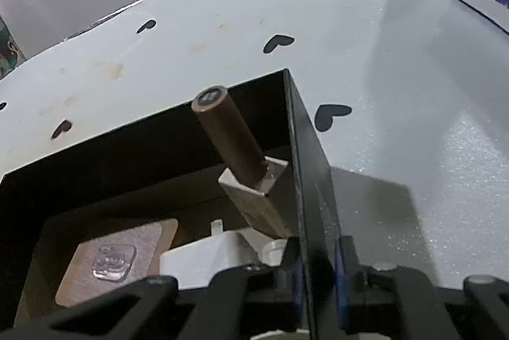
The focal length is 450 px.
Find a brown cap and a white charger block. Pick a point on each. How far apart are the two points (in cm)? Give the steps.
Brown cap: pixel (214, 106), depth ≈ 17.4 cm
White charger block: pixel (194, 264), depth ≈ 19.1 cm
Difference in the image plane ≈ 7.1 cm
Depth difference = 19.1 − 17.4 = 1.7 cm
Total distance = √(difference in the image plane² + depth difference²) = √(7.1² + 1.7²) = 7.3 cm
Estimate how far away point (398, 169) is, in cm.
23.6
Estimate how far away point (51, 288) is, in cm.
22.9
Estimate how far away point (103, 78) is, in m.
0.442
